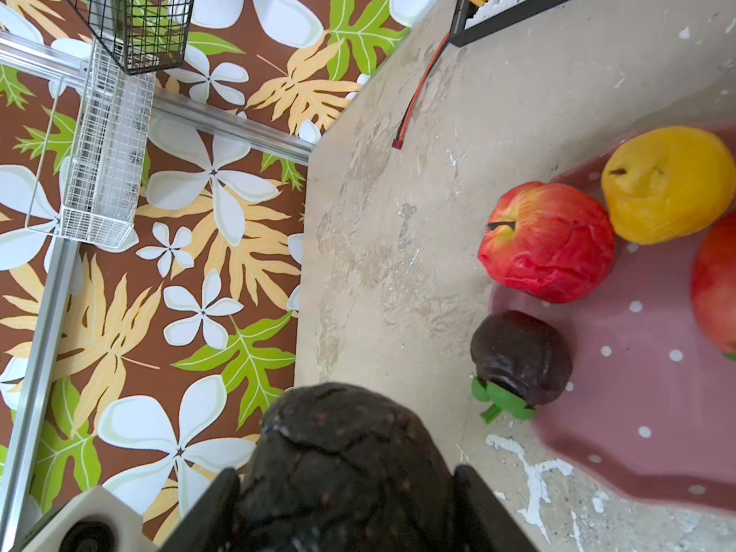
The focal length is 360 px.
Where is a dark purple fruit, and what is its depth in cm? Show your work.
Pixel: (519, 358)
Opposite edges: (505, 389), (540, 319)
Size in pixels = sqrt((540 - 505)^2 + (389 - 319)^2) = 78 px
Physical size: about 4.6 cm
Distance = focal length * physical size / size in pixels = 360 * 4.6 / 78 = 21.2 cm
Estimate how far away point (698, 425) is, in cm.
18.9
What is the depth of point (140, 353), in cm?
63.8
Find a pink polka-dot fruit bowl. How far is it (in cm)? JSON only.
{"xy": [666, 396], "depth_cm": 20.2}
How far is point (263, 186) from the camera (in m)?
0.803
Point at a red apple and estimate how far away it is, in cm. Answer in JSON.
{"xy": [547, 239], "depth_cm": 20.8}
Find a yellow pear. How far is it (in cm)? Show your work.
Pixel: (667, 183)
Opposite edges: (654, 130), (686, 235)
Size in pixels = sqrt((686 - 654)^2 + (235 - 130)^2) = 110 px
Physical size: about 5.2 cm
Distance = focal length * physical size / size in pixels = 360 * 5.2 / 110 = 17.0 cm
